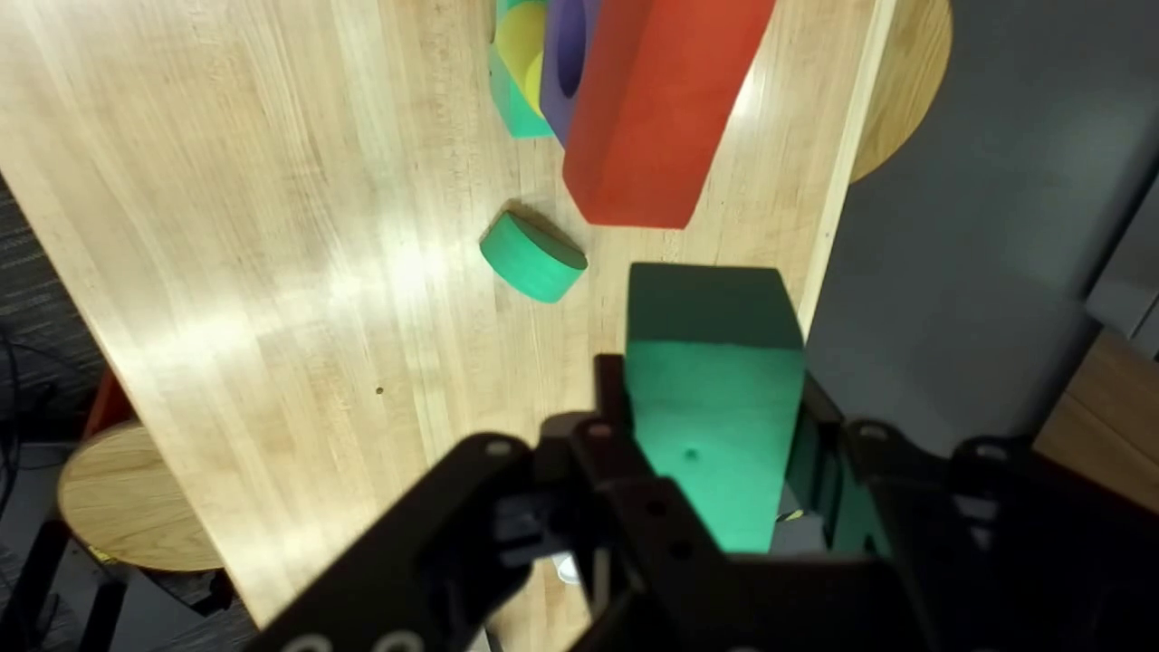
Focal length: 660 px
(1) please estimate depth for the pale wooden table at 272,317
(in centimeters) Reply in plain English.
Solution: The camera sees the pale wooden table at 272,317 at a depth of 49.9cm.
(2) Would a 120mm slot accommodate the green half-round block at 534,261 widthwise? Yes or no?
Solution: yes
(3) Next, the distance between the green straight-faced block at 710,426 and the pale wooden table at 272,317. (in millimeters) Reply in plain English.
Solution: The segment joining the green straight-faced block at 710,426 and the pale wooden table at 272,317 has a length of 437mm.
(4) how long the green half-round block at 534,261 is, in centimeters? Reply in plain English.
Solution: The physical length of the green half-round block at 534,261 comes to roughly 7.4cm.
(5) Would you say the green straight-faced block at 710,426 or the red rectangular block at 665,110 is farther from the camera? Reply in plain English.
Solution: Ranking the green straight-faced block at 710,426 and the red rectangular block at 665,110 by depth, the farther comes out as the red rectangular block.
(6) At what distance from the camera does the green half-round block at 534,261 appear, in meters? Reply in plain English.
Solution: The camera is separated from the green half-round block at 534,261 by 0.484m.
